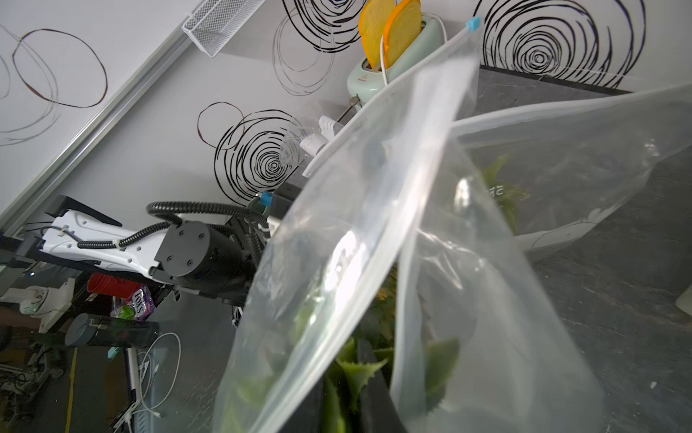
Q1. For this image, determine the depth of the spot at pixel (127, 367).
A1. 66.7 cm.

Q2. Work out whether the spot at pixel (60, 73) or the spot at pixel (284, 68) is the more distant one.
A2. The spot at pixel (284, 68).

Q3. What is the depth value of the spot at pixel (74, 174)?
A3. 52.2 cm.

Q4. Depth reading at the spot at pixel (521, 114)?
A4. 19.4 cm.

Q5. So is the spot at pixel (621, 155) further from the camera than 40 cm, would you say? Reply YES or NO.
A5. NO.

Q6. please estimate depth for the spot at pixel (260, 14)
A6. 57.8 cm.

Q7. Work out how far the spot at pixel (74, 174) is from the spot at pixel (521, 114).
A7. 79.2 cm.

